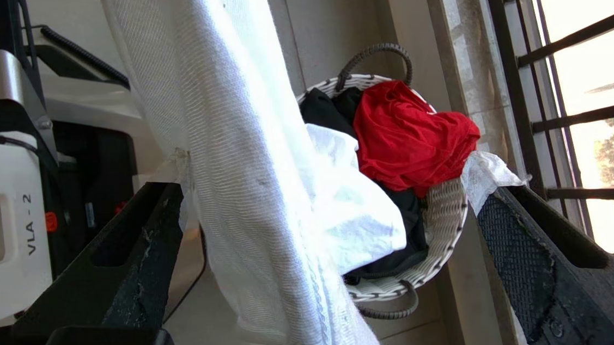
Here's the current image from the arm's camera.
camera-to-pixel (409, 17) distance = 31.8 inches
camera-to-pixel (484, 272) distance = 30.3 inches
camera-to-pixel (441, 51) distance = 28.8 inches
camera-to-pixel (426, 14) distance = 29.7 inches
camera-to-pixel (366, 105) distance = 23.9 inches
